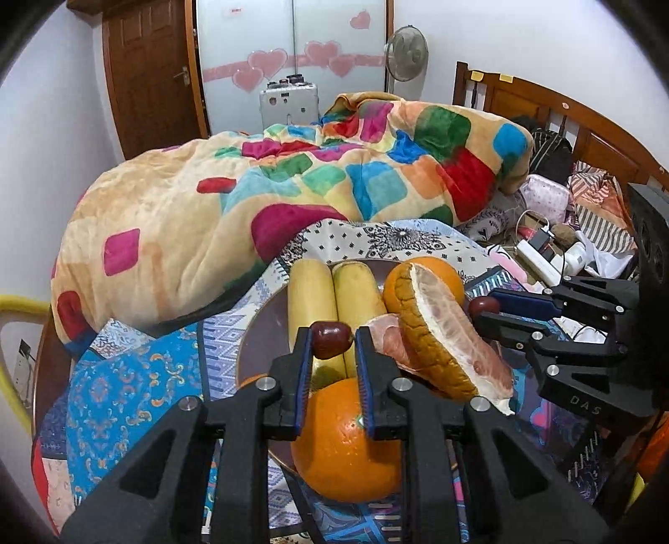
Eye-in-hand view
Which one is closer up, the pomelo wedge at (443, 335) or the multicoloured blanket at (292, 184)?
pomelo wedge

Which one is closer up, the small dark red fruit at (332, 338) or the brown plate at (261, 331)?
small dark red fruit

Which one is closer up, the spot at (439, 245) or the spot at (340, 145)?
spot at (439, 245)

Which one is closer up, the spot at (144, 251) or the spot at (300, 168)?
spot at (144, 251)

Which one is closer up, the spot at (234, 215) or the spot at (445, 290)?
spot at (445, 290)

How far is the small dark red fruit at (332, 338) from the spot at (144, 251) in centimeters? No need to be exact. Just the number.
40

